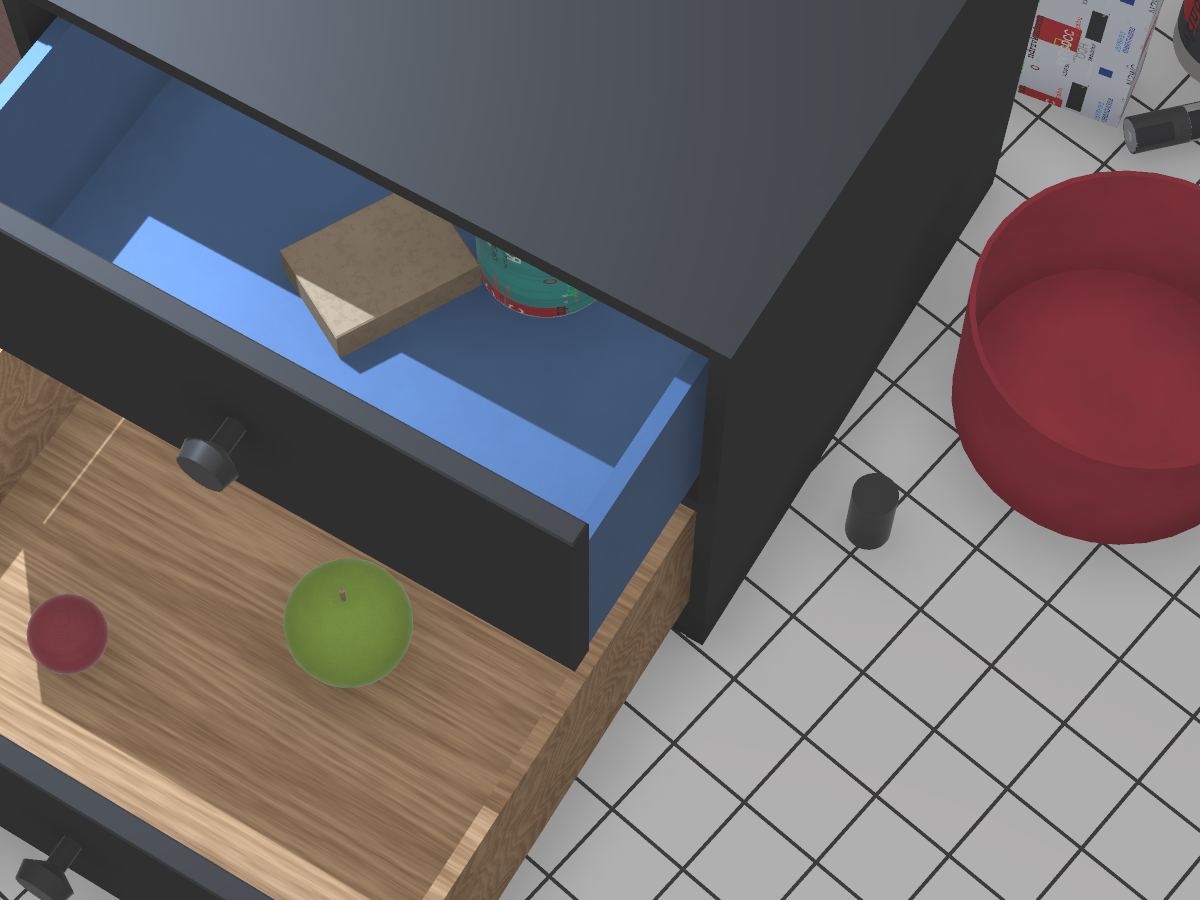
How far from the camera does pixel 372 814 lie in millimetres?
1320

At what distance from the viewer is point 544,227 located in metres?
1.126

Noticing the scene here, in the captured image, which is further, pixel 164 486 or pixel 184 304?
pixel 164 486

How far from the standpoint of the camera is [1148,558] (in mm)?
1396

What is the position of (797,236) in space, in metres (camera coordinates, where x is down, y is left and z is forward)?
(-0.089, -0.082, 1.124)

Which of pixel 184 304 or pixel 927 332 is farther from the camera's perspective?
pixel 927 332

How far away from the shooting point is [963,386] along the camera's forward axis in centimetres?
138.9

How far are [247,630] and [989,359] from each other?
0.417 meters

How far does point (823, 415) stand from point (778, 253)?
0.256 m

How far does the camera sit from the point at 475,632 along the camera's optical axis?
4.472 ft

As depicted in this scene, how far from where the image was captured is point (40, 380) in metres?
1.365

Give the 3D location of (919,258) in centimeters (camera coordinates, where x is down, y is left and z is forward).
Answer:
(-9.9, -16.5, 139.6)

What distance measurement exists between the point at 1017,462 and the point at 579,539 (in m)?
0.361

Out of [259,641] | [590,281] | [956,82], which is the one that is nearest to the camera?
[590,281]

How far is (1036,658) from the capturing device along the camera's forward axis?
1.371m

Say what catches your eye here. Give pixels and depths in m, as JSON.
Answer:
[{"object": "battery", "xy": [1162, 128], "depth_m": 1.489}, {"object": "cylinder", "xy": [871, 511], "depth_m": 1.361}]

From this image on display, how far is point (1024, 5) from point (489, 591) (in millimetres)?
400

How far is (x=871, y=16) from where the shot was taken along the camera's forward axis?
1173mm
